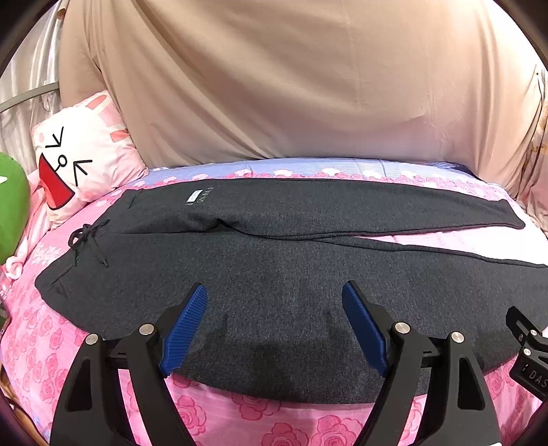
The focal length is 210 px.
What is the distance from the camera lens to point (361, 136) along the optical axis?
16.81 inches

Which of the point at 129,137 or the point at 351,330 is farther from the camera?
the point at 129,137

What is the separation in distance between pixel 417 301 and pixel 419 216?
17.0 cm

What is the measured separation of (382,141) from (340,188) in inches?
8.29

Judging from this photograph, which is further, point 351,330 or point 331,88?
point 331,88

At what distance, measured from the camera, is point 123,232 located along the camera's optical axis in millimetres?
280

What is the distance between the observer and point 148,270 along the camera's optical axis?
21.9cm

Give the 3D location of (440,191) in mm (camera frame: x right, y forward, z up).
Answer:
(331, 325, 77)

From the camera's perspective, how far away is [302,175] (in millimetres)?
437

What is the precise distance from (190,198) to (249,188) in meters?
0.111

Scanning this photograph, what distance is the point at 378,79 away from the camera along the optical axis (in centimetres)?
31.1

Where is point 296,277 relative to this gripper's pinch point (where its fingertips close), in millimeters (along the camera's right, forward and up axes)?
(20, 76, -12)

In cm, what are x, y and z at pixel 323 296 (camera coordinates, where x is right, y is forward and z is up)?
(4.4, 18.5, -6.2)

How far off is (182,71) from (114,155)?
308 millimetres

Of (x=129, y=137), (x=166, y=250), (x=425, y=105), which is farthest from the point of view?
(x=129, y=137)

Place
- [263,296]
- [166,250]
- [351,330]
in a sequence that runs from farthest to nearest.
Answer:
[166,250] > [263,296] > [351,330]

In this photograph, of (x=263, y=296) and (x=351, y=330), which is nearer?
(x=351, y=330)

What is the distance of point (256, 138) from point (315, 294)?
428mm

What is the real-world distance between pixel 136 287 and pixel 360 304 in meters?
0.230

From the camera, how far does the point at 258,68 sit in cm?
34.0

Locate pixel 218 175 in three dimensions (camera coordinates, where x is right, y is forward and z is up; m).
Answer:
(-0.134, 0.469, 0.125)

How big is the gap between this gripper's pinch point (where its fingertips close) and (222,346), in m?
0.075

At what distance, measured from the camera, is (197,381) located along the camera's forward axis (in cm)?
12.1

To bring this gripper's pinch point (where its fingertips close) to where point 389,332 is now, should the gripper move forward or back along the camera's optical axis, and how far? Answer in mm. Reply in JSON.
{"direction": "back", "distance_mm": 62}

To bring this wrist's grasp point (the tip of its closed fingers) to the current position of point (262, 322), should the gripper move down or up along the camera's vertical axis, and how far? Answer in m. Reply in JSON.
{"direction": "down", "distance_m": 0.043}

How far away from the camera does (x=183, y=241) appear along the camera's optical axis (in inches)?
10.14

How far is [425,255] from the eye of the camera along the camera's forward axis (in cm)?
21.2
